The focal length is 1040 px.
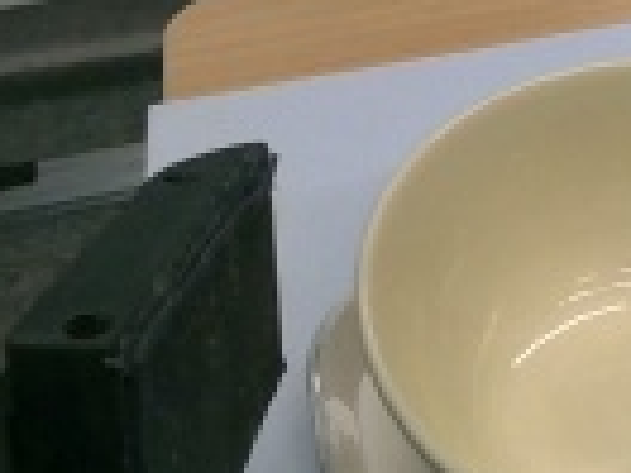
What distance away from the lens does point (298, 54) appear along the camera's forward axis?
391 millimetres

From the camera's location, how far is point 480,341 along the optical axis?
0.228 metres

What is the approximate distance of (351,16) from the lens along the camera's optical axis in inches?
15.91

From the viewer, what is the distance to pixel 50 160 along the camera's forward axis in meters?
1.322

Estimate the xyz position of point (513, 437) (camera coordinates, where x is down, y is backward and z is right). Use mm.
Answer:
(45, -236, 45)

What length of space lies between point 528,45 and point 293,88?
79mm

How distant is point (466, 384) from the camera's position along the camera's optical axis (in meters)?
0.226

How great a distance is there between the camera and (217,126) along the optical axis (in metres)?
0.333

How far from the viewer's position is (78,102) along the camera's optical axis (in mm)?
1409

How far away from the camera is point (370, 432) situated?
24.6cm

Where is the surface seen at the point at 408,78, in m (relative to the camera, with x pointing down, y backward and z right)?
(-0.052, -0.338, 0.031)

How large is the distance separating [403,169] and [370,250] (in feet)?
0.073

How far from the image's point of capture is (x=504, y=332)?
23.2 centimetres

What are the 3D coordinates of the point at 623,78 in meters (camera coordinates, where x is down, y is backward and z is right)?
(-0.034, -0.219, 0.067)
